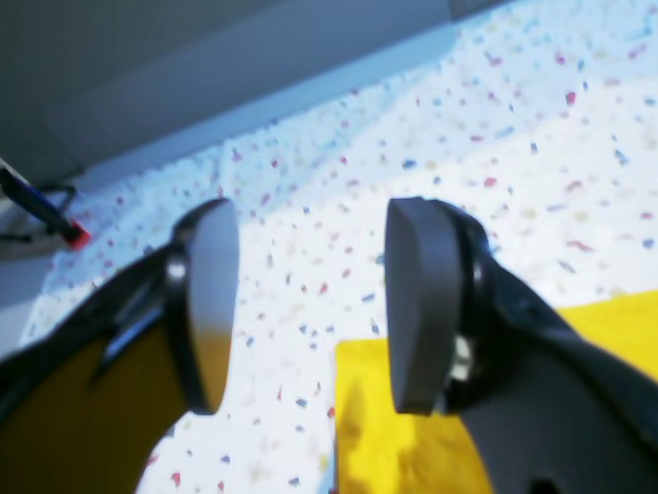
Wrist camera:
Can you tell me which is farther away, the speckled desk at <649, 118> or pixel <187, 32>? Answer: pixel <187, 32>
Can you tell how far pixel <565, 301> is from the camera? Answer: 34.4 cm
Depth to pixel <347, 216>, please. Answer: 48.8 cm
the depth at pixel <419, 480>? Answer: 31.0 cm
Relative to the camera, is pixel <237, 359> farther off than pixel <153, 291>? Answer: yep
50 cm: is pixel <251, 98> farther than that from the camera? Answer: yep
